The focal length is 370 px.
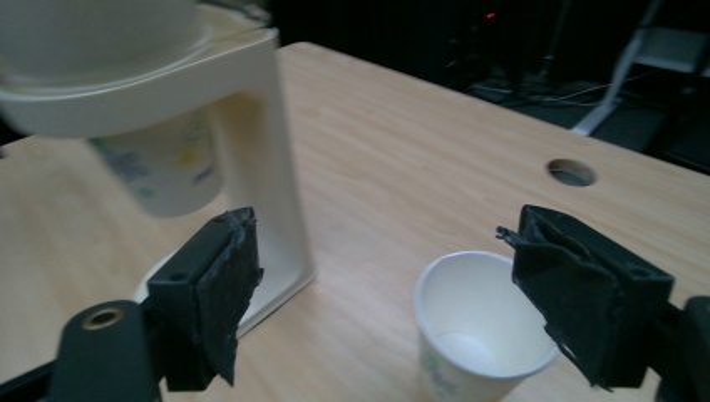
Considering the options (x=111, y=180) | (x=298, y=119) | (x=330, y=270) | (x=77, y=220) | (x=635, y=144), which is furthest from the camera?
(x=635, y=144)

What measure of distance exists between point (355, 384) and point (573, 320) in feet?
0.622

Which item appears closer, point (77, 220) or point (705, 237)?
point (705, 237)

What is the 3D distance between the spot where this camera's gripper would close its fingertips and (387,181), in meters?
0.276

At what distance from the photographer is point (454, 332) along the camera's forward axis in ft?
0.803

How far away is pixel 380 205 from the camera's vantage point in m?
0.360

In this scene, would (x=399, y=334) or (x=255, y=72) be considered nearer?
(x=255, y=72)

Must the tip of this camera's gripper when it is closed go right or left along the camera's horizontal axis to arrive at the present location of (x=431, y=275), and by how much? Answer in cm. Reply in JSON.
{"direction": "right", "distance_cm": 3.2}

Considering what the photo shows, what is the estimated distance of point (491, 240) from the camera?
321mm

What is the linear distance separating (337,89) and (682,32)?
1.703m

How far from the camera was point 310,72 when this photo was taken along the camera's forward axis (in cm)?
60.3

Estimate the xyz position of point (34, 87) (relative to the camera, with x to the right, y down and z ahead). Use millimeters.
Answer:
(-121, -43, 137)

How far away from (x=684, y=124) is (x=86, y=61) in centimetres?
114.3

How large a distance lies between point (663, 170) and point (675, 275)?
6.18 inches

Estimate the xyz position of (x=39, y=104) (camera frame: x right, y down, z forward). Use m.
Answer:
(-0.118, -0.036, 0.135)

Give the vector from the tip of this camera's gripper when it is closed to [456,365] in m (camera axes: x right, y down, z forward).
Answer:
(0.038, 0.070, 0.056)

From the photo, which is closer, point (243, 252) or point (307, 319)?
point (243, 252)

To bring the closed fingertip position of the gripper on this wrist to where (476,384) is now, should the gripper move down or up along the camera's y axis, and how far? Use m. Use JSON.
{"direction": "down", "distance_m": 0.082}

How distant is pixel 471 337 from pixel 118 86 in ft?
0.790

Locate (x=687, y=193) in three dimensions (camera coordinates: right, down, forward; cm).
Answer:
(33.1, -0.7, 36.0)

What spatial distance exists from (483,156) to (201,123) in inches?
12.58

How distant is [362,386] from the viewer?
23.2cm

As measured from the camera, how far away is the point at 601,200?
1.169 ft

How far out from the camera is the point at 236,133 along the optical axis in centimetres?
22.9

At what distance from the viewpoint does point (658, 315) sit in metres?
0.064

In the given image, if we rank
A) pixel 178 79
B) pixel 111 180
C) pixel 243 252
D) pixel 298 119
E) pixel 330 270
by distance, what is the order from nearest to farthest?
1. pixel 243 252
2. pixel 178 79
3. pixel 330 270
4. pixel 111 180
5. pixel 298 119

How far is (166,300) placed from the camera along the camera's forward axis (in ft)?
0.207
